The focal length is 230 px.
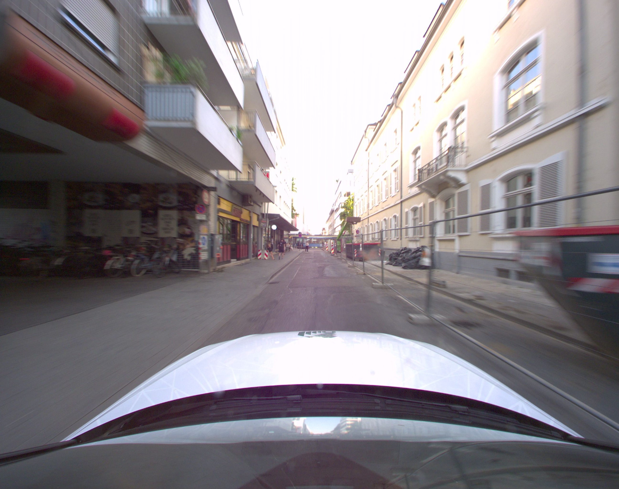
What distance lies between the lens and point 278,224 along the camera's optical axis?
28.4m

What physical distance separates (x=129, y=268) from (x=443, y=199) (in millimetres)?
15005

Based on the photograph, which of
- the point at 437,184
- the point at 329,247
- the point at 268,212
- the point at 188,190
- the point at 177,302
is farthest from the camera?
the point at 329,247

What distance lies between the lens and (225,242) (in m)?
12.4

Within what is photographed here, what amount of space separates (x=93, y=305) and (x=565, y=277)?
26.9 ft

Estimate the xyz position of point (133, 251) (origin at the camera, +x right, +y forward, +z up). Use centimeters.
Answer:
(-686, 881, -31)

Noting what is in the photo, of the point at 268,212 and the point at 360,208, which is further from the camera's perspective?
the point at 360,208

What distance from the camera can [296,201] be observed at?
65.2 metres

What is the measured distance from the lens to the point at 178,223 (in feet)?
34.4

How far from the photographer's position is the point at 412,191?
1666 cm

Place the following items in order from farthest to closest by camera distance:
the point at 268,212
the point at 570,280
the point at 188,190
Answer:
the point at 268,212
the point at 188,190
the point at 570,280

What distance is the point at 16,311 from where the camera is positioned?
14.5 feet

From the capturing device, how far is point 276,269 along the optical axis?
12.7m

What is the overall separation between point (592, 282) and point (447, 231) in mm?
11333

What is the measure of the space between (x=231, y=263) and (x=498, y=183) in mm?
13019

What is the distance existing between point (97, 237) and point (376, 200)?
78.4 ft

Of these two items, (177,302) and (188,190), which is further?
(188,190)

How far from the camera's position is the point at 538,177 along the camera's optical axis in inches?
283

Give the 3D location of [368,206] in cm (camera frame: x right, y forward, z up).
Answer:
(714, 3036, 468)

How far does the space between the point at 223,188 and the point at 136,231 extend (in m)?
4.32

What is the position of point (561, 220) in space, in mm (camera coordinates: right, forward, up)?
(6969, 6529, 643)

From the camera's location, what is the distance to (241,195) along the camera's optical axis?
14687mm
